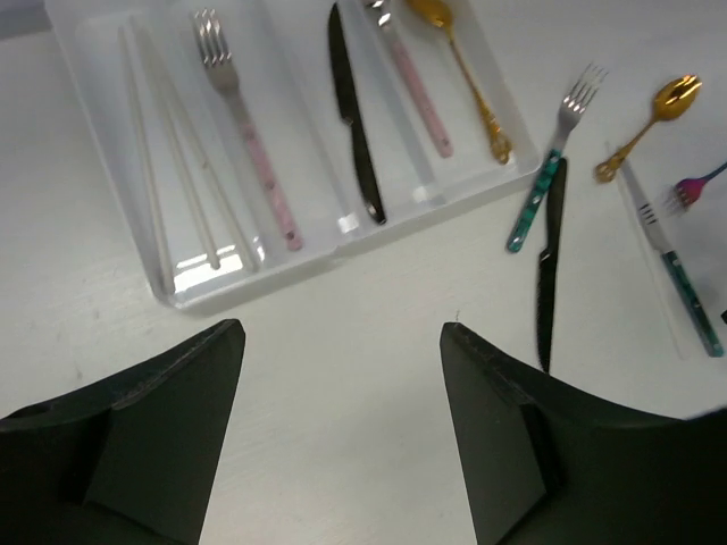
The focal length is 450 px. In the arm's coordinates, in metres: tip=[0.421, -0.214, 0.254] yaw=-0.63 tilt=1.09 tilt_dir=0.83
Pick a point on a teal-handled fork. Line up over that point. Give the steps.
Teal-handled fork: at (544, 187)
Going straight down, the gripper lands at: (294, 351)
Gap right in the picture ≈ 0.231 m
Gap up in the picture ≈ 0.156 m
Picture right, in the arm's axes = (cos(yaw), sin(yaw)) = (cos(-0.63), sin(-0.63)) = (0.808, -0.589)
Picture up, in the arm's axes = (-sin(yaw), cos(yaw)) = (0.589, 0.808)
Move = gap right × picture right + gap up × picture up = 0.231 × (0.808, -0.589) + 0.156 × (0.589, 0.808) = (0.279, -0.010) m
Goal = tip + move = (0.421, -0.214) + (0.279, -0.010) = (0.700, -0.224) m
Length of the move = √(0.279² + (-0.010)²) = 0.279 m
Lined up before the move (within 0.02 m)? 0.279 ≥ 0.02, so no
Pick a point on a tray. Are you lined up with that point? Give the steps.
Tray: at (261, 284)
Going straight down, the gripper lands at: (294, 351)
Gap right in the picture ≈ -0.029 m
Gap up in the picture ≈ 0.052 m
Picture right, in the arm's axes = (cos(yaw), sin(yaw)) = (cos(-0.63), sin(-0.63)) = (0.808, -0.589)
Picture up, in the arm's axes = (-sin(yaw), cos(yaw)) = (0.589, 0.808)
Move = gap right × picture right + gap up × picture up = -0.029 × (0.808, -0.589) + 0.052 × (0.589, 0.808) = (0.007, 0.059) m
Goal = tip + move = (0.421, -0.214) + (0.007, 0.059) = (0.428, -0.155) m
Length of the move = √(0.007² + 0.059²) = 0.059 m
Lined up (within 0.02 m)? 0.059 ≥ 0.02, so no
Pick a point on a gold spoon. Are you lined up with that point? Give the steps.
Gold spoon: at (468, 74)
Going straight down, the gripper lands at: (294, 351)
Gap right in the picture ≈ 0.153 m
Gap up in the picture ≈ 0.262 m
Picture right, in the arm's axes = (cos(yaw), sin(yaw)) = (cos(-0.63), sin(-0.63)) = (0.808, -0.589)
Picture up, in the arm's axes = (-sin(yaw), cos(yaw)) = (0.589, 0.808)
Move = gap right × picture right + gap up × picture up = 0.153 × (0.808, -0.589) + 0.262 × (0.589, 0.808) = (0.278, 0.122) m
Goal = tip + move = (0.421, -0.214) + (0.278, 0.122) = (0.699, -0.092) m
Length of the move = √(0.278² + 0.122²) = 0.304 m
Lined up (within 0.02 m)? 0.304 ≥ 0.02, so no
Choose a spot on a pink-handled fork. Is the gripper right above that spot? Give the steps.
Pink-handled fork: at (244, 126)
Going straight down, the gripper lands at: (294, 351)
Gap right in the picture ≈ -0.050 m
Gap up in the picture ≈ 0.187 m
Picture right, in the arm's axes = (cos(yaw), sin(yaw)) = (cos(-0.63), sin(-0.63)) = (0.808, -0.589)
Picture up, in the arm's axes = (-sin(yaw), cos(yaw)) = (0.589, 0.808)
Move = gap right × picture right + gap up × picture up = -0.050 × (0.808, -0.589) + 0.187 × (0.589, 0.808) = (0.070, 0.181) m
Goal = tip + move = (0.421, -0.214) + (0.070, 0.181) = (0.491, -0.033) m
Length of the move = √(0.070² + 0.181²) = 0.194 m
Lined up (within 0.02 m)? 0.194 ≥ 0.02, so no
